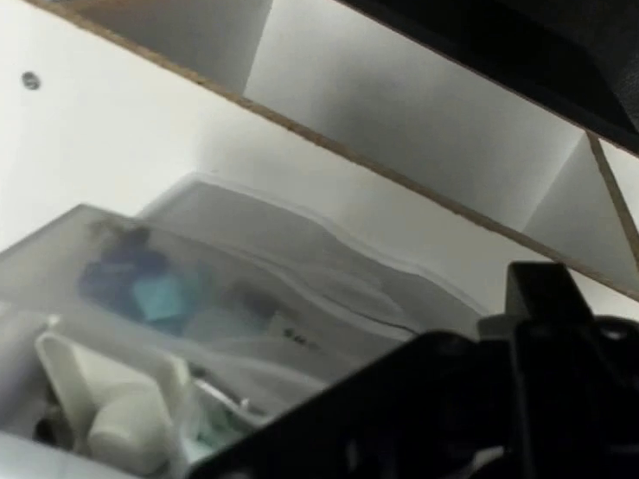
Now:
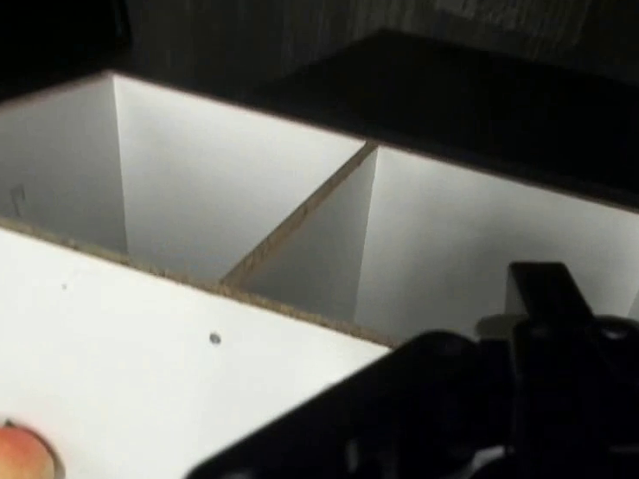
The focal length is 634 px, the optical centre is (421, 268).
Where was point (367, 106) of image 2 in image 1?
out of view
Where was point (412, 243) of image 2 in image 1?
[301, 106]
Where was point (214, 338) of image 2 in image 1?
[30, 80]
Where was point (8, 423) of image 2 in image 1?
out of view
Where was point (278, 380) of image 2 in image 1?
[120, 157]
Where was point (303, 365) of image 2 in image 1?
[160, 137]
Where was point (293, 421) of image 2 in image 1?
on the gripper
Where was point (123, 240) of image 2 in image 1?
out of view
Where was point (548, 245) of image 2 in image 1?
[455, 135]
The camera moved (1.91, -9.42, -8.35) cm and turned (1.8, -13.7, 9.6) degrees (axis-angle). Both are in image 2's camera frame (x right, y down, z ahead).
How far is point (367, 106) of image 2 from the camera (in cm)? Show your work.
In image 1: out of view, so can't triangulate
Estimated depth: about 70.4 cm
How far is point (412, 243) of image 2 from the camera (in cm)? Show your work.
In image 1: (301, 106)
Lens distortion: small
Without the rotation = (301, 106) rotated by (-1.8, 13.7, -9.6) degrees = (431, 139)
Parallax in y = 139 - 243 = -104 px
Pixels from centre = 139 - 268 = -129 px
Depth = (focal length * move down - pixels from centre * move ahead) / parallax = (634 * (-9.42) - (-129) * (-8.35)) / (-104) = (-5972.28 - 1077.15) / (-104) = -7049.43 / (-104) = 67.8 cm
